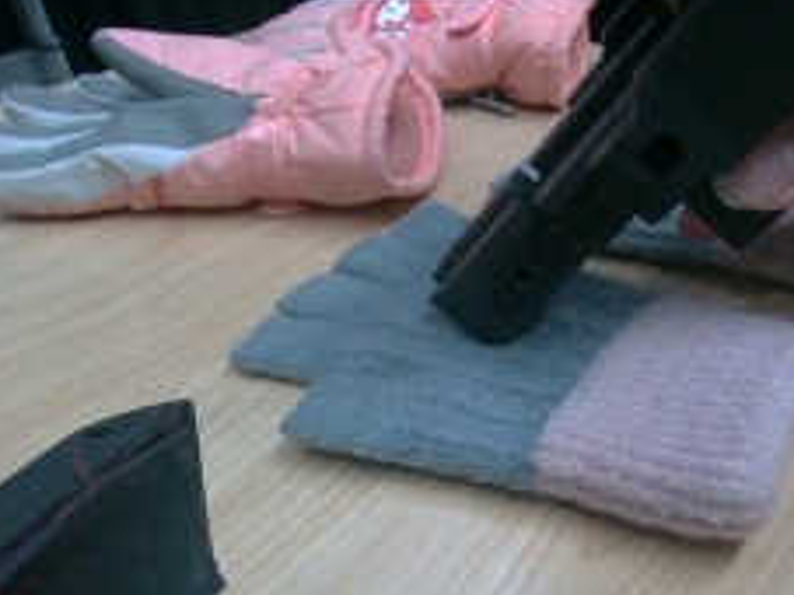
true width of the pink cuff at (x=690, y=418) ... 5.2 cm
